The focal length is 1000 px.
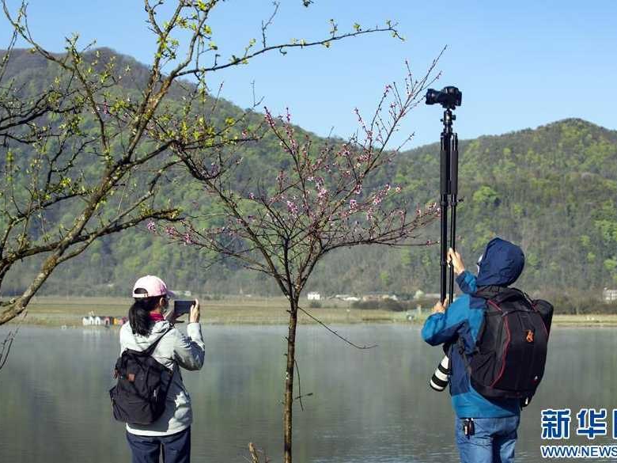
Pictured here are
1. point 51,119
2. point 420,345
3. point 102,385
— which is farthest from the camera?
point 420,345

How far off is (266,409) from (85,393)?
515cm

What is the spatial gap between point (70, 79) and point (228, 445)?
11.8 meters

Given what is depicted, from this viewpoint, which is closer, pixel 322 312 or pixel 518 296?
pixel 518 296

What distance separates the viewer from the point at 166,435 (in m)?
4.27

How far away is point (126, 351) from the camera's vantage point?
4295 mm

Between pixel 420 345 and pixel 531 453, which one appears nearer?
pixel 531 453

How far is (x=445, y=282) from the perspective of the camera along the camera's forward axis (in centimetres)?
483

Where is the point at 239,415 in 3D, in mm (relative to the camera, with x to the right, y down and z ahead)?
(-1367, 3641, 19684)

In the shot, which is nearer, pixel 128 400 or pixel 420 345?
pixel 128 400

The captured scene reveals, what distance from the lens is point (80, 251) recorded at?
202 inches

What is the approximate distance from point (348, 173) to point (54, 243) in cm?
239

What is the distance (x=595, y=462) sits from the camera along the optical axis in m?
15.6

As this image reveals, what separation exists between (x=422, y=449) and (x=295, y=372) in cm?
949

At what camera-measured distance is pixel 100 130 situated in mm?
5185

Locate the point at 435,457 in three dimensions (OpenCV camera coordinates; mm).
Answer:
(1978, 3512, 15529)

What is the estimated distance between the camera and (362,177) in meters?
6.30

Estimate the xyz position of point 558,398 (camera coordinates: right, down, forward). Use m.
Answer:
(5.82, 3.88, 23.17)

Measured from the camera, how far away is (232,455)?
15.3 meters

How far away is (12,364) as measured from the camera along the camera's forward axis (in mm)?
31053

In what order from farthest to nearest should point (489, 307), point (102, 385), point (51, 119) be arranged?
point (102, 385), point (51, 119), point (489, 307)

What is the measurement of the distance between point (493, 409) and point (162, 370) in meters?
1.40

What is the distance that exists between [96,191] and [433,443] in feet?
40.9
